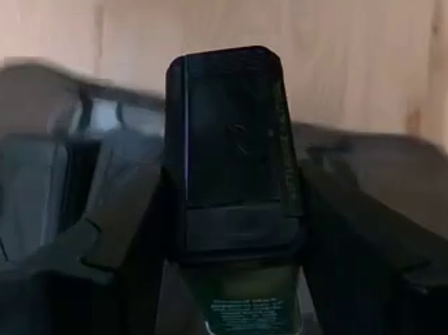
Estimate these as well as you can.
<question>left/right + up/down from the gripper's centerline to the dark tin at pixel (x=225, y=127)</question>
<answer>0 mm to the left / 16 mm up</answer>
